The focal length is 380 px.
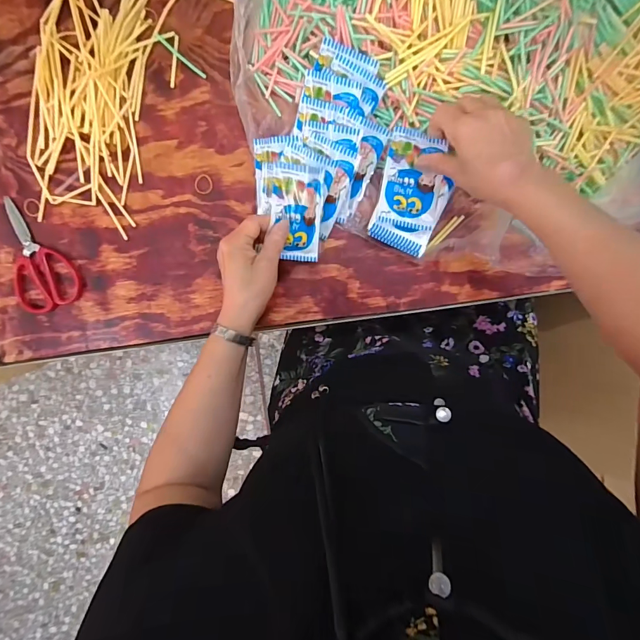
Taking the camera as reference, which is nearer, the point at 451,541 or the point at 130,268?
the point at 451,541

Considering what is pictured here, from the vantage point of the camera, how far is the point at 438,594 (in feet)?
0.60

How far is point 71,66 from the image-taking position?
44.4 centimetres

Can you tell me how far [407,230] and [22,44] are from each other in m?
0.51

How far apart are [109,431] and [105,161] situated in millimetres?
977

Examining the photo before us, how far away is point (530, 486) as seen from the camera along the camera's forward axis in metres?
0.25

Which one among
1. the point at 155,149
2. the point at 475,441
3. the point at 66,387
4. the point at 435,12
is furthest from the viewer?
the point at 66,387

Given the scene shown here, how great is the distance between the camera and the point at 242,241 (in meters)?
0.39

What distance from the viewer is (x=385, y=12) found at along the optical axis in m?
0.41

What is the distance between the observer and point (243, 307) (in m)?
0.40

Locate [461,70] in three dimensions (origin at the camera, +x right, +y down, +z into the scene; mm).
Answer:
(152, -270, 413)

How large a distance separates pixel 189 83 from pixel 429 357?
43.0cm

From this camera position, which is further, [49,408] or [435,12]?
[49,408]

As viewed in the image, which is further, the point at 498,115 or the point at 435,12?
the point at 435,12

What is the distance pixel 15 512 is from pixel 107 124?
137.0cm

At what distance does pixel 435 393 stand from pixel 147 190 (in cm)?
41.2

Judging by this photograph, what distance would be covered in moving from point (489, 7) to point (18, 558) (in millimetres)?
1826

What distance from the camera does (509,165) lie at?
1.123 feet

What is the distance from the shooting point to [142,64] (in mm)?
451

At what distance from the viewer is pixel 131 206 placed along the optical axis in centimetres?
47.5

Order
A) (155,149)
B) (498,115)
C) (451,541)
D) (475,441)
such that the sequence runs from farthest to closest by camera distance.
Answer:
(155,149), (498,115), (475,441), (451,541)

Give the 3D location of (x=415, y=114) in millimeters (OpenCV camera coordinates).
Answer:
(106, -230, 427)

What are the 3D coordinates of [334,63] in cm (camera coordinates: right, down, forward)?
(1.5, -27.8, 41.3)
